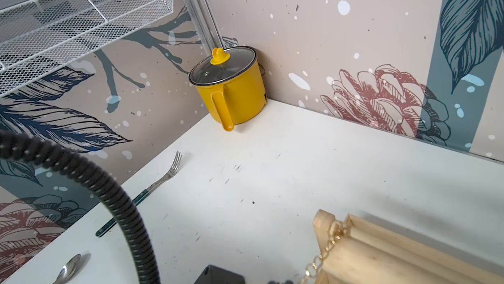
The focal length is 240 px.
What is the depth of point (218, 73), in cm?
54.3
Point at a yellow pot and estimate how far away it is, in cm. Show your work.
Pixel: (225, 78)
Endpoints: (203, 102), (258, 67)
Size in pixels = sqrt((258 - 203)^2 + (102 - 67)^2) = 65 px
Physical size: about 15.0 cm
Distance = focal length * physical size / size in pixels = 240 * 15.0 / 65 = 55.4 cm
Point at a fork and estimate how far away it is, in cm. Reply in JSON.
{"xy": [174, 168], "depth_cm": 55.7}
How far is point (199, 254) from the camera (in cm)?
39.9
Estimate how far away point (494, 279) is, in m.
0.26
